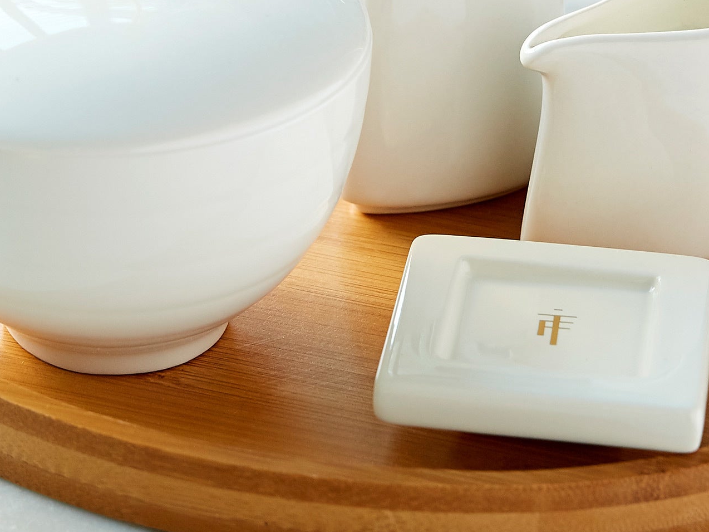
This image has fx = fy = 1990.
Query: Please estimate the real-world length of the small white square dish at (551, 344), taking its longest visible dimension.
Result: Looks like 6.5 centimetres.
Query: What depth does the camera see the small white square dish at (551, 344) at?
Result: I'd estimate 40.2 centimetres.
